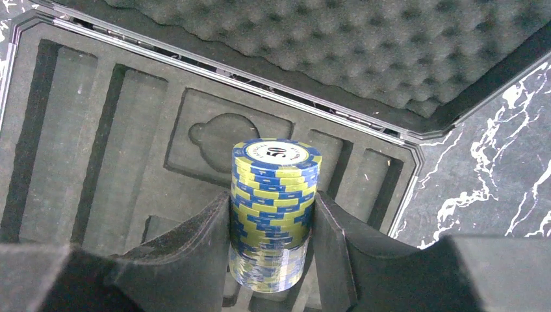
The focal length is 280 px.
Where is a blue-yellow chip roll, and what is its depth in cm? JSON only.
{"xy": [270, 157], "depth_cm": 12.5}
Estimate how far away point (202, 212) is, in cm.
10.7
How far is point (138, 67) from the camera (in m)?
0.207
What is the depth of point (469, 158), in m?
0.310
